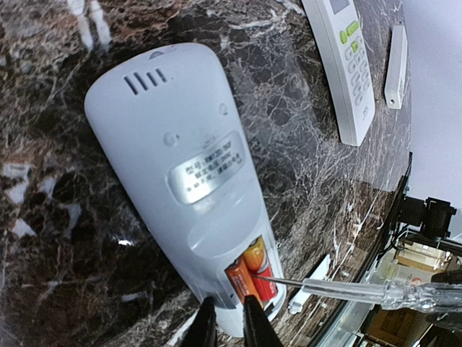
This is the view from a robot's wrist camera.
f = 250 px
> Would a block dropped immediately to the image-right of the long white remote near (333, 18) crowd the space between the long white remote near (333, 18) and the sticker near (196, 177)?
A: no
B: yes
A
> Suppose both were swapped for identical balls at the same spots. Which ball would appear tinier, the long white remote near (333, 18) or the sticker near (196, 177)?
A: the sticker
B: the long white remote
B
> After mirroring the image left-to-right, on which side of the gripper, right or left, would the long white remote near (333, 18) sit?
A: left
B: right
A
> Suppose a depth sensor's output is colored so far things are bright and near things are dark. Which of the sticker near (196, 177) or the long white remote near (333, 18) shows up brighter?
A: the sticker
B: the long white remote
B
